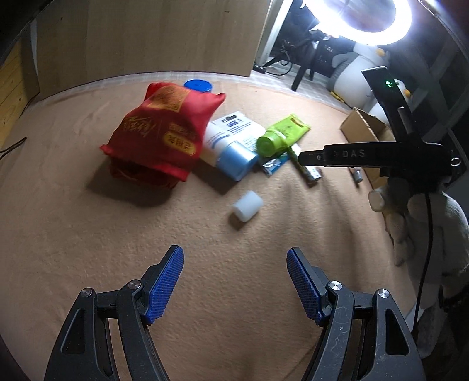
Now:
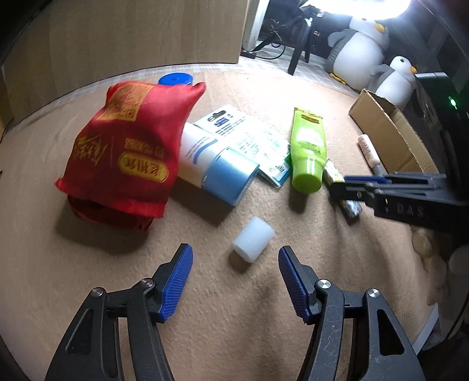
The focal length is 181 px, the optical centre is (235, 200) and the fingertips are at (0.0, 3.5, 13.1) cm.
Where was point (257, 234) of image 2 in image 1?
[251, 204]
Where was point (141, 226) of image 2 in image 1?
[169, 185]
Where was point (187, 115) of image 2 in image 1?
[211, 115]
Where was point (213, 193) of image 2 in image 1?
[223, 170]
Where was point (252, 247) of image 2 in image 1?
[246, 212]
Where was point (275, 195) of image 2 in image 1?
[266, 180]
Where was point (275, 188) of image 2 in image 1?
[267, 175]
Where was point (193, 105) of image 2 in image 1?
[216, 108]
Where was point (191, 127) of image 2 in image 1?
[211, 123]
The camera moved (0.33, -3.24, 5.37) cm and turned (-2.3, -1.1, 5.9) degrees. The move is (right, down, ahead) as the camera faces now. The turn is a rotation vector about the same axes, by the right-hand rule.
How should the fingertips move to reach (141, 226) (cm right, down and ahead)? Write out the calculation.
Same point in image 1: (169, 185)
Lens distortion: noticeable, but triangulation still works here
With the camera's turn undone = (169, 185) rotated by (2.3, 1.1, -5.9) degrees = (171, 184)
Shift in y = 184 - 226 = -42 px
Pixels from centre = 184 - 200 = -16 px
Depth = (focal length * move down - pixels from centre * move ahead) / shift = (181 * (-3.24) - (-16) * 5.37) / (-42) = (-586.44 - (-85.92)) / (-42) = -500.52 / (-42) = 11.9 cm
Right of the camera ≈ -6.9 cm
Down from the camera ≈ 1.9 cm
From the fingertips = (right, down, depth) - fingertips = (-6.9, 1.9, 11.9) - (0.0, 3.5, 13.1) = (-6.9, -1.6, -1.2) cm
Between the fingers? no
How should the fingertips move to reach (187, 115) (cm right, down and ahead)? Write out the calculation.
Same point in image 1: (211, 115)
Lens distortion: noticeable, but triangulation still works here
With the camera's turn undone = (211, 115) rotated by (2.3, 1.1, -5.9) degrees = (205, 109)
Shift in x = 205 - 187 = 18 px
Pixels from centre = 205 - 235 = -30 px
Depth = (focal length * move right - pixels from centre * move ahead) / shift = (181 * 0.33 - (-30) * 5.37) / 18 = (59.73 - (-161.1)) / 18 = 220.83 / 18 = 12.3 cm
Right of the camera ≈ -3.7 cm
Down from the camera ≈ -6.5 cm
From the fingertips = (right, down, depth) - fingertips = (-3.7, -6.5, 12.3) - (0.0, 3.5, 13.1) = (-3.7, -10.0, -0.8) cm
Between the fingers? no
